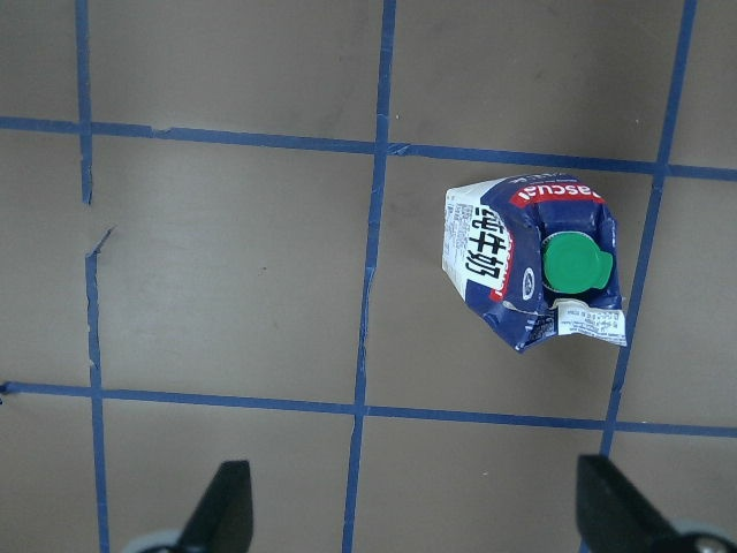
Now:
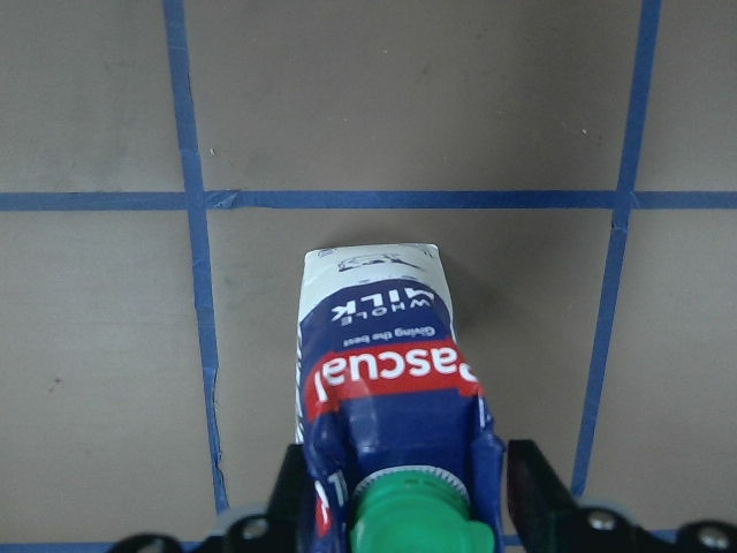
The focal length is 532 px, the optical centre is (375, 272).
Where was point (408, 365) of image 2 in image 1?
[566, 190]
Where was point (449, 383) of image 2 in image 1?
[588, 198]
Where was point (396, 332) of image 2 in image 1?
[557, 180]
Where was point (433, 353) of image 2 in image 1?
[578, 187]
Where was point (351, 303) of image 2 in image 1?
[521, 178]
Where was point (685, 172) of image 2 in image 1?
[702, 153]
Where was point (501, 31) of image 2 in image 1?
[588, 54]
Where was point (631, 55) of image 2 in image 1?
[669, 75]
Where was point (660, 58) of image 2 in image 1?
[688, 78]
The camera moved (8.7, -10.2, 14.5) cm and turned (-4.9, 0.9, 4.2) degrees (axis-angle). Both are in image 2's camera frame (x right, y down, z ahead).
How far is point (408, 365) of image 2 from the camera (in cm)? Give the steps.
In image 1: (566, 190)
Lens distortion: small
Corrected for the turn = (566, 190) rotated by (4.9, -0.9, -4.2) degrees = (552, 130)
Shift in y = 130 - 365 = -235 px
Pixels from centre = 130 - 272 = -142 px
Depth = (focal length * move down - pixels from centre * move ahead) / shift = (532 * (-10.2) - (-142) * 14.5) / (-235) = (-5426.4 - (-2059)) / (-235) = -3367.4 / (-235) = 14.3 cm
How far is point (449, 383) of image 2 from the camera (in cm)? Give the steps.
In image 1: (588, 198)
Lens distortion: small
Corrected for the turn = (588, 198) rotated by (4.9, -0.9, -4.2) degrees = (574, 136)
Shift in y = 136 - 383 = -247 px
Pixels from centre = 136 - 272 = -136 px
Depth = (focal length * move down - pixels from centre * move ahead) / shift = (532 * (-10.2) - (-136) * 14.5) / (-247) = (-5426.4 - (-1972)) / (-247) = -3454.4 / (-247) = 14.0 cm
